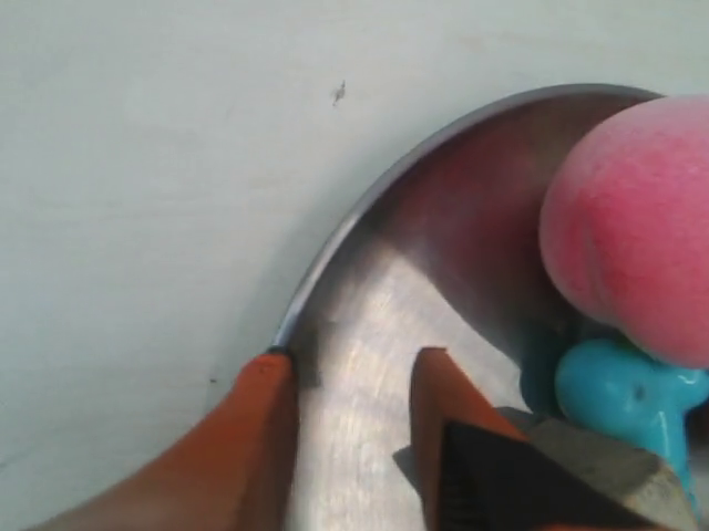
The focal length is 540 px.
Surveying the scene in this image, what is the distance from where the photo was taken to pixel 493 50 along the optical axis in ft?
0.70

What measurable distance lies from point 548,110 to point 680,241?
0.07 metres

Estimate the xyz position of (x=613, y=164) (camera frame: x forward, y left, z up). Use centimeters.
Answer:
(14.8, -7.0, 2.1)

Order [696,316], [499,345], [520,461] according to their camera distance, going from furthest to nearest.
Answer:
1. [499,345]
2. [696,316]
3. [520,461]

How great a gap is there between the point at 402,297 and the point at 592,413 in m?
0.07

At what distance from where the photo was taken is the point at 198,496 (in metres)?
0.07

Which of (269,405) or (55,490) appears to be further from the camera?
(55,490)

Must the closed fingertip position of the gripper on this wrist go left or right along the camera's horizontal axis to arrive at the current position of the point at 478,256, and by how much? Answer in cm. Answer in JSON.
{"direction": "right", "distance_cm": 4.1}

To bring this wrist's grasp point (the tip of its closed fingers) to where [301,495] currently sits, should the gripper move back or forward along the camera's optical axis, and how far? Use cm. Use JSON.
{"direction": "forward", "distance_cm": 3.3}

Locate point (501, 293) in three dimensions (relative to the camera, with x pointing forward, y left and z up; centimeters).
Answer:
(19.2, -5.2, -1.9)

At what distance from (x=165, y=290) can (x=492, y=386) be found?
0.370 feet

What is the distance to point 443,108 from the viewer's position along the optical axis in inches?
8.08

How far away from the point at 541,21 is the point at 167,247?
6.75 inches

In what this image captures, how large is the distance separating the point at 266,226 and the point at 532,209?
0.09 m

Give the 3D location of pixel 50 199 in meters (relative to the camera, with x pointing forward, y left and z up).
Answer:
(0.156, 0.086, 0.012)

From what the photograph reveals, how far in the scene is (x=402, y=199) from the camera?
16.7cm

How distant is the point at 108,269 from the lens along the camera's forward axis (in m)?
0.16

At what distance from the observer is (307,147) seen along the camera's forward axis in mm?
185

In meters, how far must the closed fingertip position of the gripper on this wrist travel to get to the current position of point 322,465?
0.05

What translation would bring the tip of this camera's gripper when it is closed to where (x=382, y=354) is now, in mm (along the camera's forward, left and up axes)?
(48, -8, -3)

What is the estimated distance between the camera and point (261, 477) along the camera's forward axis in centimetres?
7.9

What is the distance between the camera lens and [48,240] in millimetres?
155

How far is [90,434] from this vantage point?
156 millimetres

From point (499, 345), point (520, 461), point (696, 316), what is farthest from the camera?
point (499, 345)

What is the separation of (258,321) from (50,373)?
59 mm

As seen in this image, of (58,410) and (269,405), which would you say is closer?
(269,405)
